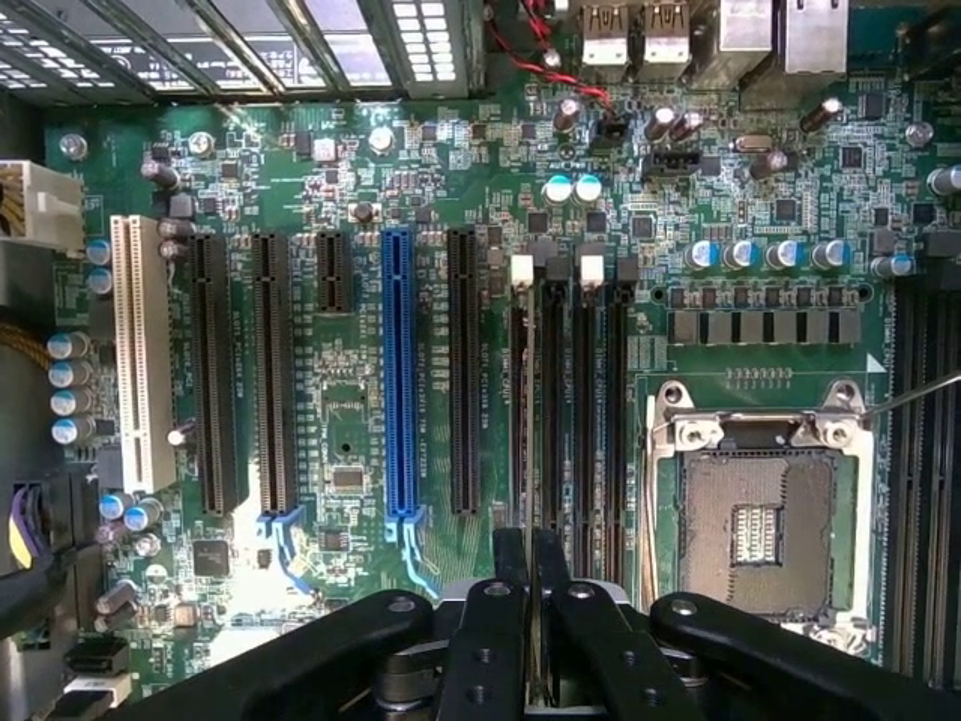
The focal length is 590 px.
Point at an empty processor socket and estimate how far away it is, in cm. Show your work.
Pixel: (756, 527)
Edges: (680, 533), (831, 533)
Size in pixels = 831 - 680 = 151 px
Physical size ≈ 5.0 cm
Depth = focal length × physical size / size in pixels = 590 × 5.0 / 151 = 19.5 cm
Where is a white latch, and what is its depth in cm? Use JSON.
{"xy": [521, 269], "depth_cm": 17.3}
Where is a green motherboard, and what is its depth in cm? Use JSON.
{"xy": [347, 181], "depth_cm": 19.0}
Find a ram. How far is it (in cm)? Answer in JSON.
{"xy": [521, 407], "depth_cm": 19.2}
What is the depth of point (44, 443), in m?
0.191
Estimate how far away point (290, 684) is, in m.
0.081
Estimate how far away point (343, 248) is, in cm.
18.3
